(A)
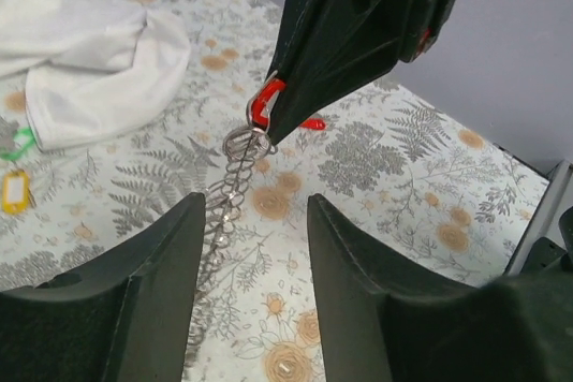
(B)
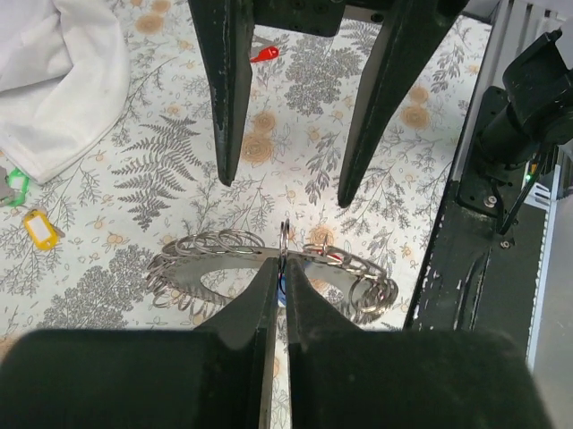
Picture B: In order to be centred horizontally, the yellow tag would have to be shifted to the right.
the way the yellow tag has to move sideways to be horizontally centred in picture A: right.
